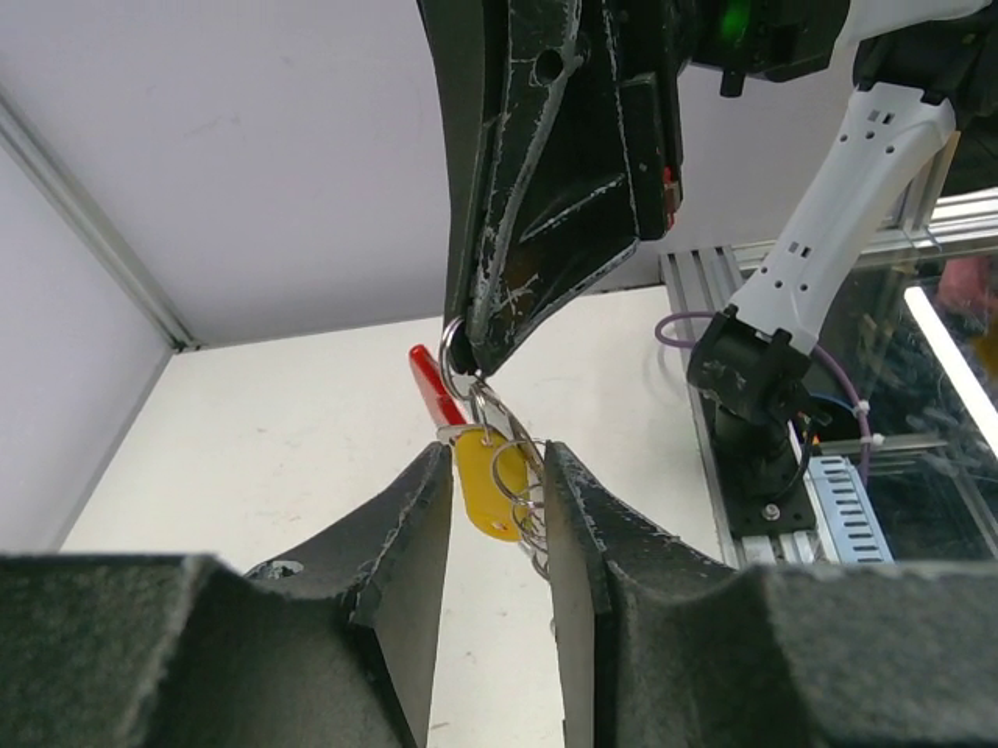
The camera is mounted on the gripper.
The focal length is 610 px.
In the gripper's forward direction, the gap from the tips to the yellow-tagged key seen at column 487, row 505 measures 0.7 cm.
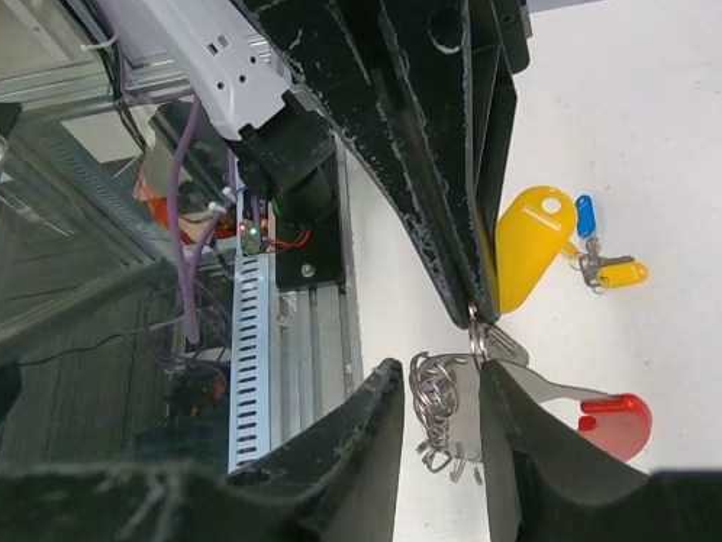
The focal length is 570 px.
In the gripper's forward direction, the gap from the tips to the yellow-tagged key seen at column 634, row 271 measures 27.9 cm.
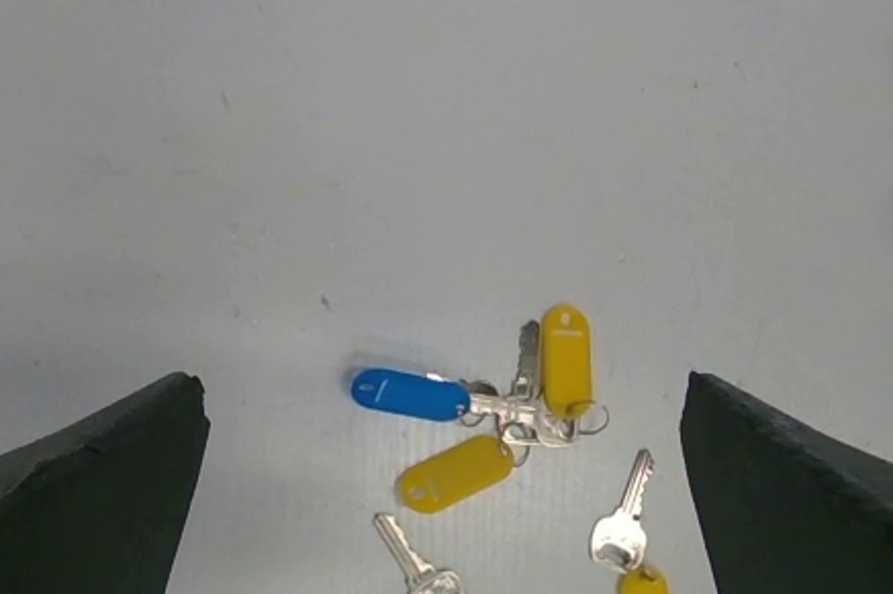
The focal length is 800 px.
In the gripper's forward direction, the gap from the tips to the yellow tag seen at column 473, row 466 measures 7.1 cm.
